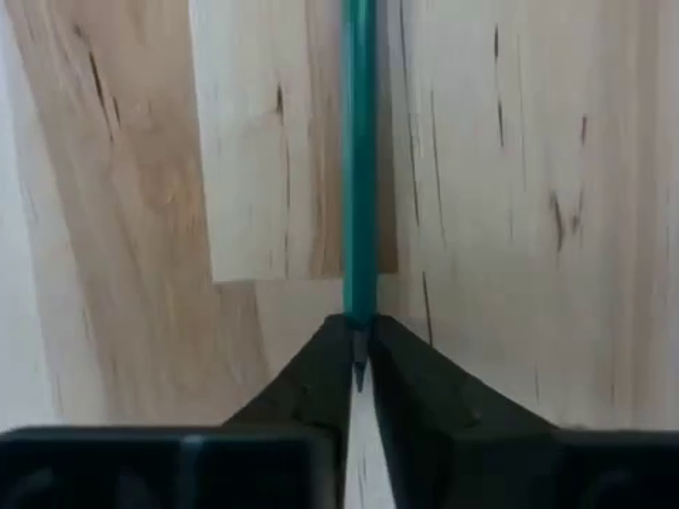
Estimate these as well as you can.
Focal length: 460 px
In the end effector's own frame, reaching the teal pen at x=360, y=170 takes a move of 0.1 inches to the left, 1.6 inches up and 0.3 inches back.
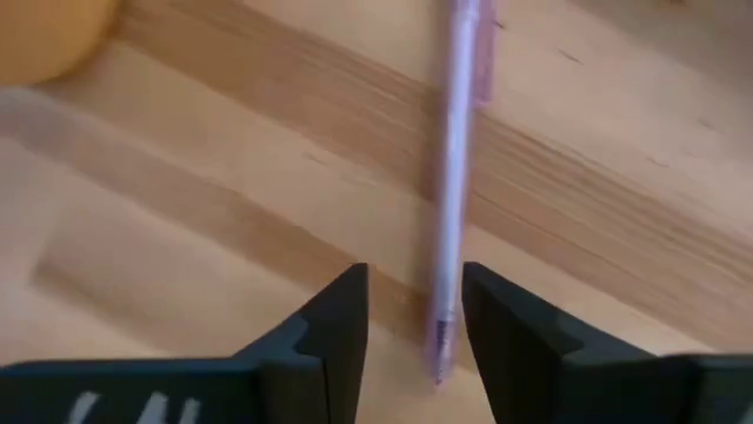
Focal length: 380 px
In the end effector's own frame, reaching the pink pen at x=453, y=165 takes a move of 0.5 inches to the right, 1.1 inches up and 0.9 inches forward.
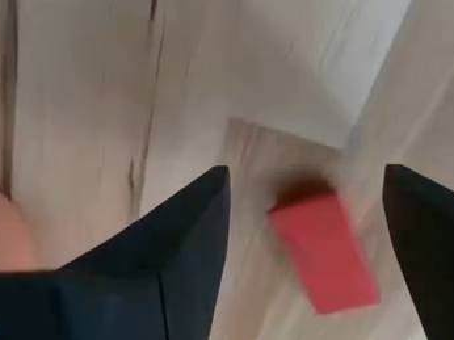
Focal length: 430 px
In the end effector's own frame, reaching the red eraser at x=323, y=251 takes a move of 0.2 inches to the right, 1.0 inches down and 0.2 inches forward.
